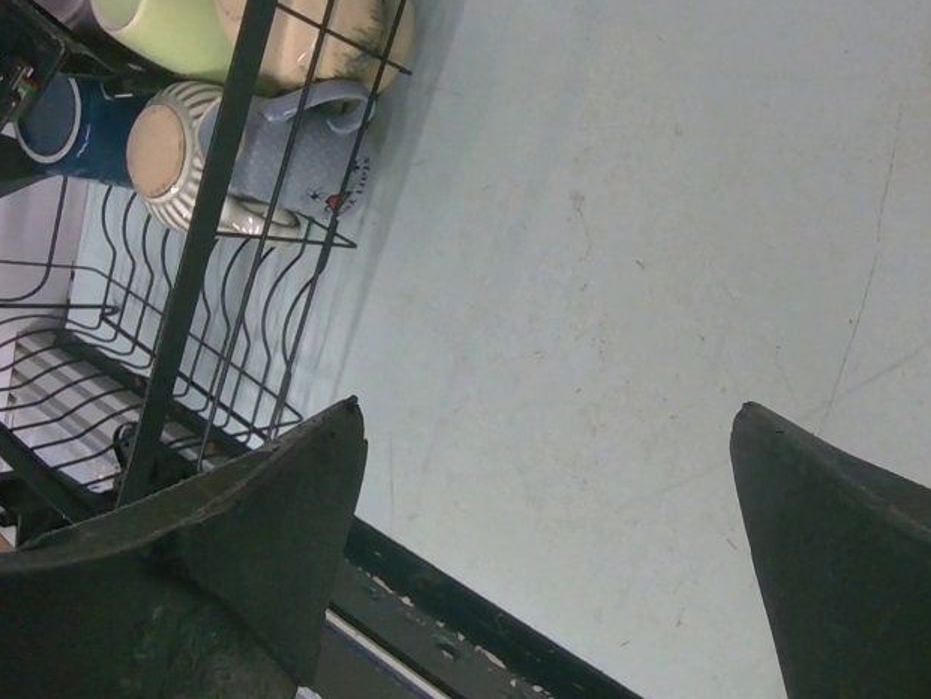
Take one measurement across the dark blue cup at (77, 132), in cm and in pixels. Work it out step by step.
True size ≈ 6.5 cm
Endpoints: (70, 174), (88, 81)
Size in the image = √((88 − 70)² + (174 − 81)²) = 95 px
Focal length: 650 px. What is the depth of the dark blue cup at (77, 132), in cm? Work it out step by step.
Distance from the camera = focal length × true size / size in the image = 650 × 6.5 / 95 = 44.5 cm
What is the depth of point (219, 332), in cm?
53.9
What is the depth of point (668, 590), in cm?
37.8
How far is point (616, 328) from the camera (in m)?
0.383
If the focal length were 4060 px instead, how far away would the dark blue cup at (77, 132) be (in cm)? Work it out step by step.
Distance from the camera = focal length × true size / size in the image = 4060 × 6.5 / 95 = 277.8 cm
